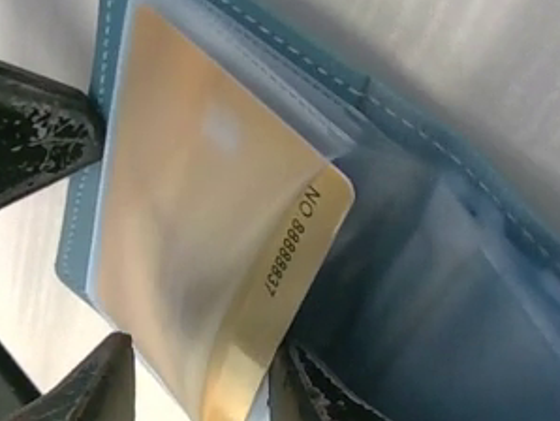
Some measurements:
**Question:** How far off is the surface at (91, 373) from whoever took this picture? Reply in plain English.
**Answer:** The surface at (91, 373) has a depth from the camera of 11.3 centimetres.

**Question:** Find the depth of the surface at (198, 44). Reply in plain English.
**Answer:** The surface at (198, 44) sits 12.4 centimetres from the camera.

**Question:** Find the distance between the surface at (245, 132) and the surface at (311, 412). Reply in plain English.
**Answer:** The distance of the surface at (245, 132) from the surface at (311, 412) is about 4.7 centimetres.

